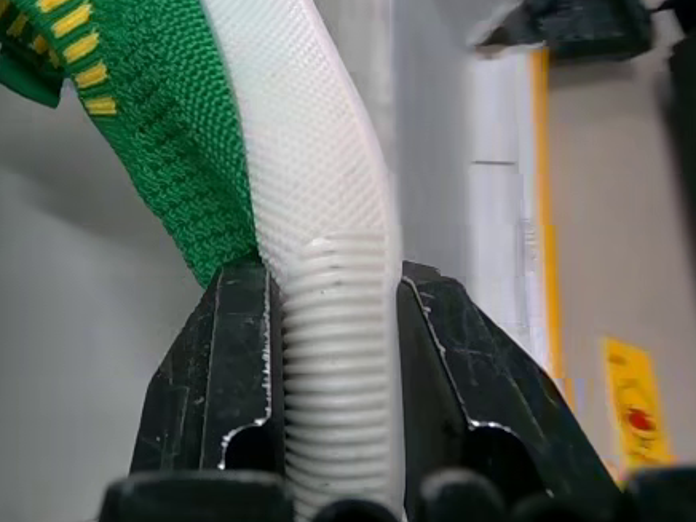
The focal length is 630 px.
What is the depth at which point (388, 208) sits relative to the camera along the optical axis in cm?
8.8

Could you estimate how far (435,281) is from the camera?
82 millimetres

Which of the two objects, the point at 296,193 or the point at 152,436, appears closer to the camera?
the point at 152,436

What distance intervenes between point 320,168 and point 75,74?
0.164 feet

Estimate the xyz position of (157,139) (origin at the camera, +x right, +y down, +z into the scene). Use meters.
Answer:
(-0.032, -0.020, 0.102)

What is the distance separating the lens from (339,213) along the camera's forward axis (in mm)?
87

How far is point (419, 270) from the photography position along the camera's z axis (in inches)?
3.41

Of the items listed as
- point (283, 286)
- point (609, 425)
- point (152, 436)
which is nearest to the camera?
point (152, 436)

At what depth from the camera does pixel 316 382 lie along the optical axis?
7.9 centimetres

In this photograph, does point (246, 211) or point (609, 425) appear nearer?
point (246, 211)

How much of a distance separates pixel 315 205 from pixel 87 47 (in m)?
0.052

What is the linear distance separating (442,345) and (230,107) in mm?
51

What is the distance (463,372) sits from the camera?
70 mm

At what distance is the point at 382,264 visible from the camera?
0.278ft

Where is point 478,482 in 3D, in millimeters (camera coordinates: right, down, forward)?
(12, 21, 63)

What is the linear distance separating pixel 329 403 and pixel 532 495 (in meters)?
0.025

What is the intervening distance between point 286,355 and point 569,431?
0.034m

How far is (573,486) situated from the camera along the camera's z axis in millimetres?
65

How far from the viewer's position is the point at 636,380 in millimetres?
341

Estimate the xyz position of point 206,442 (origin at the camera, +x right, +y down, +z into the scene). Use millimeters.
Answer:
(-14, 18, 60)

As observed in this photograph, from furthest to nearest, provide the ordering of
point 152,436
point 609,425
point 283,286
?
point 609,425 → point 283,286 → point 152,436

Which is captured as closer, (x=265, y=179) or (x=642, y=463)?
(x=265, y=179)

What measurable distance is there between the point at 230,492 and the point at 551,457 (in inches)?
1.24
